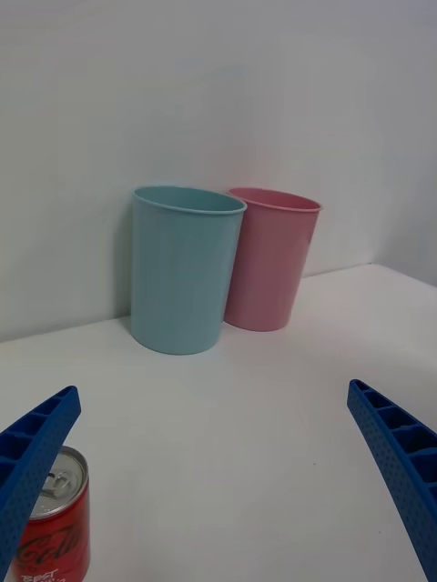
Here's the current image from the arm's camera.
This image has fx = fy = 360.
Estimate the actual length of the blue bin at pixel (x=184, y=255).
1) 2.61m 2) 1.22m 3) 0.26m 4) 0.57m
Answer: 3
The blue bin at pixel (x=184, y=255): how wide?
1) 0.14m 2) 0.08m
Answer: 1
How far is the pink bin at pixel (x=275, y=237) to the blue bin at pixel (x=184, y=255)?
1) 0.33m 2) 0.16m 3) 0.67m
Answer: 2
